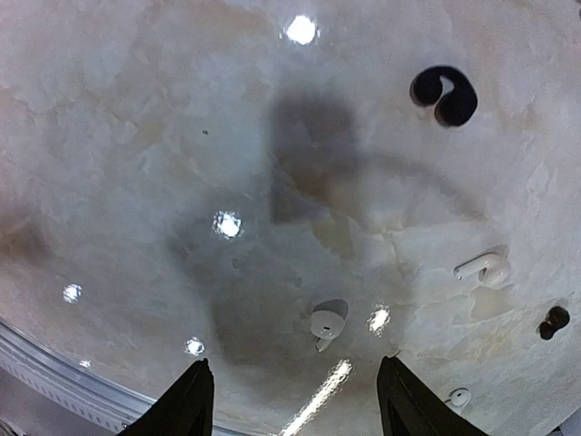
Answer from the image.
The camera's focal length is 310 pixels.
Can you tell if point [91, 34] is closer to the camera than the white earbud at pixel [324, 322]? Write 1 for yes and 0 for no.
1
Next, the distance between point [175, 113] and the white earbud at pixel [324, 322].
Around 13.1 centimetres.
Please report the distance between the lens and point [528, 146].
Around 11.9 centimetres.
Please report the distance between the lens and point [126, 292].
Around 16.4 centimetres.
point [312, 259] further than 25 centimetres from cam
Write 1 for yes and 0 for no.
0
